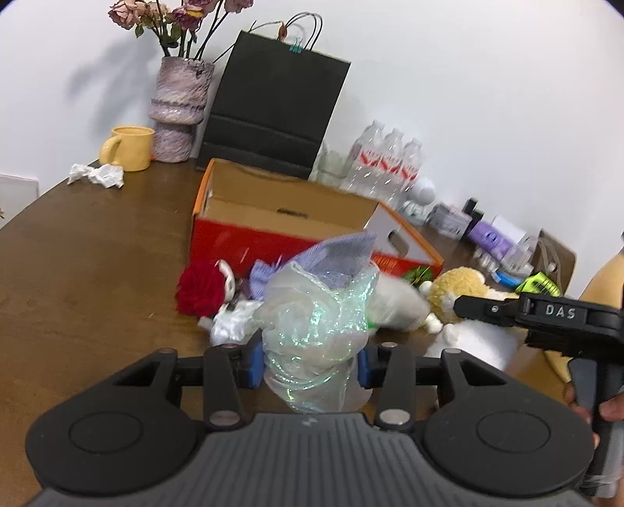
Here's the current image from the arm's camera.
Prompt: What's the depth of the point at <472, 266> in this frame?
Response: 68.4 cm

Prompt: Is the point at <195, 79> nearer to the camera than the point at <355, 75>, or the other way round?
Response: the point at <195, 79>

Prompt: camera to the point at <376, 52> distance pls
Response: 59.7 cm

